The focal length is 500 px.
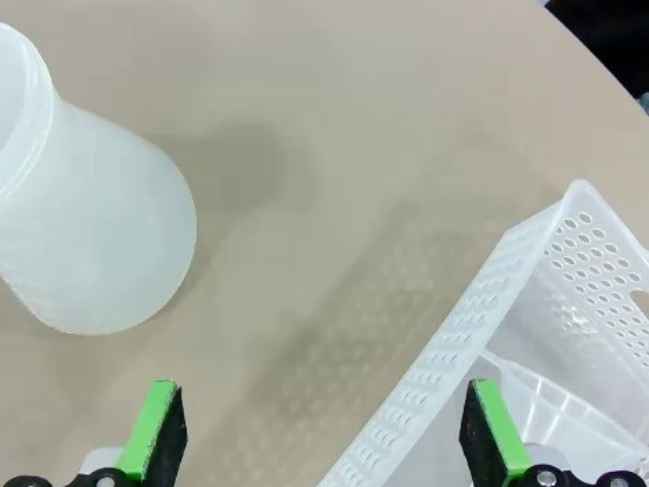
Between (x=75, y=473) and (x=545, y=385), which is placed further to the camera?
(x=545, y=385)

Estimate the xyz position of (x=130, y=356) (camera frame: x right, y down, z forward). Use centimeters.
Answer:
(-10.0, 5.8, 24.0)

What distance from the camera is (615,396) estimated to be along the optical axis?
296mm

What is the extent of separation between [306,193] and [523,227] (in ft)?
0.403

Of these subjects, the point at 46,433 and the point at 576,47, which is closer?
the point at 46,433

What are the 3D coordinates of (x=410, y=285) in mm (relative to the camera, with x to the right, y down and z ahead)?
(48, 24, 276)

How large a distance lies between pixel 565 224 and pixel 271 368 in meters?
0.177

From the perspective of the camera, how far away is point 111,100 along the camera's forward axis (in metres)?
0.257

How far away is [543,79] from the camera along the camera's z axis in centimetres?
32.0

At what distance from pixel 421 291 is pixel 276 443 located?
4.56 inches

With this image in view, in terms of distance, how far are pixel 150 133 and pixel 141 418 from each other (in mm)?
188

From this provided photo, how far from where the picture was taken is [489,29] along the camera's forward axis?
1.038 feet

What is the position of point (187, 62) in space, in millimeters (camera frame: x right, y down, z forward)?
(-79, -105, 269)

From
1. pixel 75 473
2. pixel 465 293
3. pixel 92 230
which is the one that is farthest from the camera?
pixel 465 293

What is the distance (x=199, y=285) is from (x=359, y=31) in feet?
0.599

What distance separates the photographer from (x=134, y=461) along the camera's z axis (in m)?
0.095

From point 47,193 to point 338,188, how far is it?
184mm

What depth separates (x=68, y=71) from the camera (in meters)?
0.254

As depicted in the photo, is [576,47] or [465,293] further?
[576,47]

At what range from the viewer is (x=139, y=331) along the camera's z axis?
0.243 metres

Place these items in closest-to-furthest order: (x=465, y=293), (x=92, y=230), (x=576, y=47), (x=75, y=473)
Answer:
(x=92, y=230)
(x=75, y=473)
(x=465, y=293)
(x=576, y=47)

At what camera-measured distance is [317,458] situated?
0.252 meters

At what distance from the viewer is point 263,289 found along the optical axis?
10.22 inches
